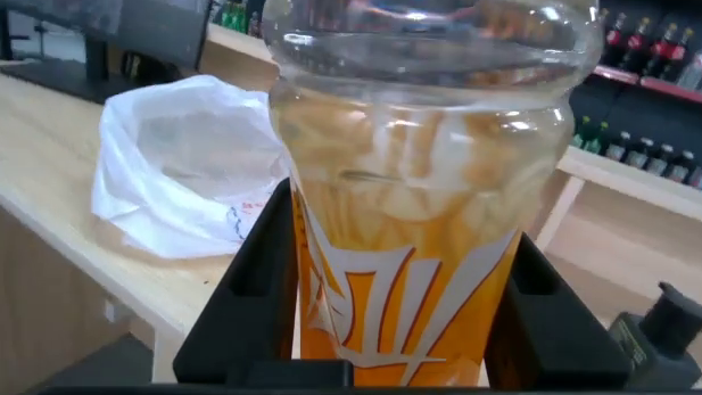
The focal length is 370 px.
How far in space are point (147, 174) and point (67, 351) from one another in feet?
3.528

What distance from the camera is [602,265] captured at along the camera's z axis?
59.9 centimetres

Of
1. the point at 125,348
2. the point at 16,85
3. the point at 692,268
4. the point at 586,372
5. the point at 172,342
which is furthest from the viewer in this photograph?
the point at 125,348

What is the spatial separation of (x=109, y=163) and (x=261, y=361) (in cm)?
43.2

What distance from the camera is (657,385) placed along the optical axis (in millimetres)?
275

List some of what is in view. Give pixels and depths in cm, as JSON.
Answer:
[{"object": "bag", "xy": [186, 164], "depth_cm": 54.3}, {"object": "dark pump bottle", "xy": [661, 324], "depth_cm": 28.4}]

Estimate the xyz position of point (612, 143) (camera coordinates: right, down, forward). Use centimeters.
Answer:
(120.3, -24.6, 170.4)

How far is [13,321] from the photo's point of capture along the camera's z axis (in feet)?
3.187

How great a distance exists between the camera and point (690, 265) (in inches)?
21.24

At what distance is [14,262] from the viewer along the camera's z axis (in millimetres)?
915

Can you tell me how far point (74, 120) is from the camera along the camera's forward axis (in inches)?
24.59

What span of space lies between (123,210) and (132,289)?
0.299 ft

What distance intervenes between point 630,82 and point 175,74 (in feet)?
6.023

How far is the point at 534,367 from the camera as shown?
0.066m

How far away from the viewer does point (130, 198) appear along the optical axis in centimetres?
39.8

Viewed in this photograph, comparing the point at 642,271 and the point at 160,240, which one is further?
the point at 642,271

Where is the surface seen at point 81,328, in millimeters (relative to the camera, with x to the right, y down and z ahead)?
(-828, 402, 1143)

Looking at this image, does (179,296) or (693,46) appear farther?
(693,46)
